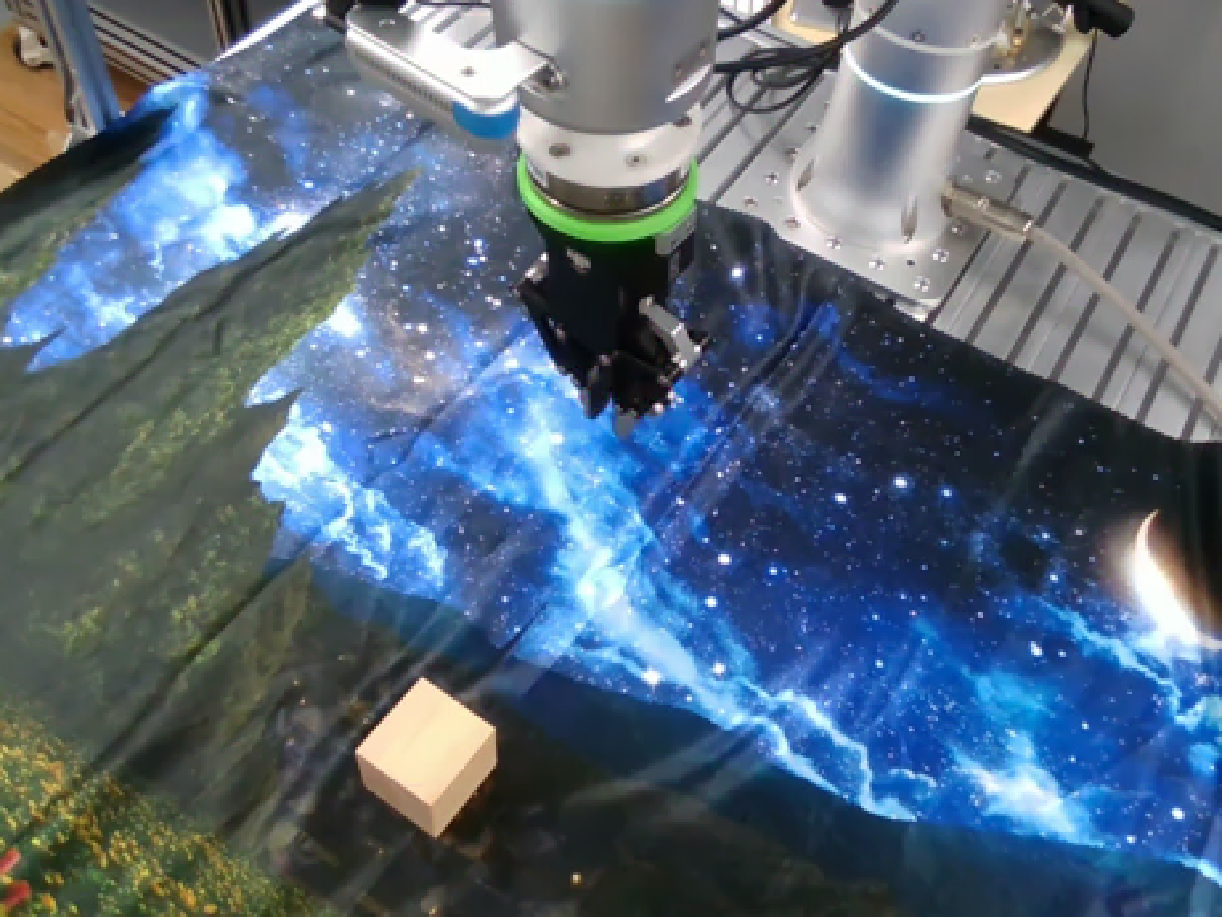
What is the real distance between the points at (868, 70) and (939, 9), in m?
0.089
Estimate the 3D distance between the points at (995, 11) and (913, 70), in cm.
7.7
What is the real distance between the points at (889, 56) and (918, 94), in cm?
4.1
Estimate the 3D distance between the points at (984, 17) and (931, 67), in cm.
5.6
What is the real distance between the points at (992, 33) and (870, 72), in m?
0.103
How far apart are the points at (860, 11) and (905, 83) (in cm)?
7.1
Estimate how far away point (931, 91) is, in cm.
101.1
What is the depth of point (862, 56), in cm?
102.1
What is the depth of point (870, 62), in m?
1.016
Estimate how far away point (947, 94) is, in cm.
101.6
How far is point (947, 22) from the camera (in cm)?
95.9
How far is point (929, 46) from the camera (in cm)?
97.7
